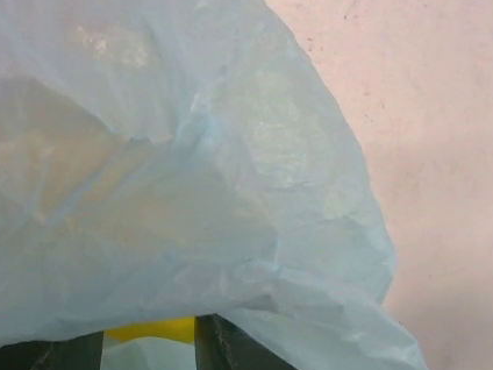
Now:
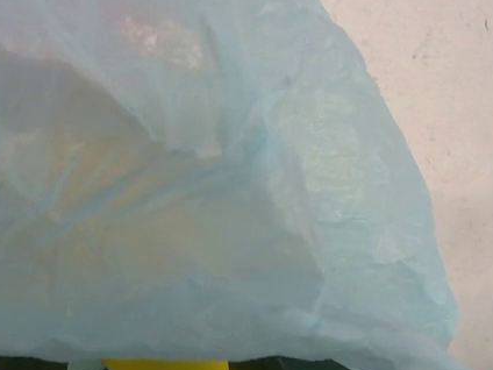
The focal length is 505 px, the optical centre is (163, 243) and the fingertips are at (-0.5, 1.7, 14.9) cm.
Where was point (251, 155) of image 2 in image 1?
[198, 137]
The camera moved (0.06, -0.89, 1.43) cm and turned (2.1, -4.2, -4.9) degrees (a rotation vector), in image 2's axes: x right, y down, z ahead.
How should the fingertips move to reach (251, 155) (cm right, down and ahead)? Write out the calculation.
Match in image 1: (198, 137)
Lens distortion: small
With the camera's turn undone = (198, 137) rotated by (-2.1, 4.2, 4.9) degrees = (243, 160)
Parallax in x = 243 - 251 = -8 px, too small to triangulate
Depth ≈ 19.4 cm
Right of the camera = (x - centre x) × depth / focal length = (251 - 163) × 19.4 / 505 = 3.4 cm
Down from the camera = (y - centre y) × depth / focal length = (155 - 243) × 19.4 / 505 = -3.4 cm
From the fingertips = (right, down, depth) - fingertips = (3.4, -3.4, 19.4) - (-0.5, 1.7, 14.9) = (3.9, -5.1, 4.5) cm
Would closing now pinch that exact spot? no
